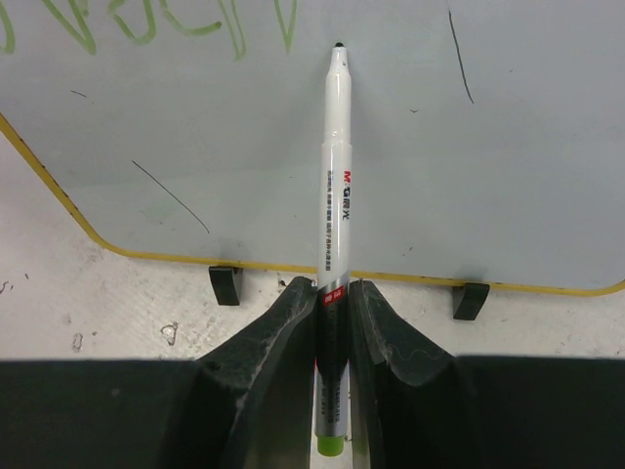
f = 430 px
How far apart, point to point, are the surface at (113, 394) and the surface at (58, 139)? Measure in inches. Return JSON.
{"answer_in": 7.4}
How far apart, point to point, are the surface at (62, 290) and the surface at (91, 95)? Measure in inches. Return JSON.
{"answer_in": 6.6}
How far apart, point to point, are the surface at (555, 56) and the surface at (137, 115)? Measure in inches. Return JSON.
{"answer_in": 5.9}
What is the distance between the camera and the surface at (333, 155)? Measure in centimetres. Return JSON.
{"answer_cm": 13.2}
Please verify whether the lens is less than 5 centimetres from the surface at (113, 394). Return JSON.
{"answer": true}
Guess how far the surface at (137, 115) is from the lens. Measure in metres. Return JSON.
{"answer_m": 0.169}
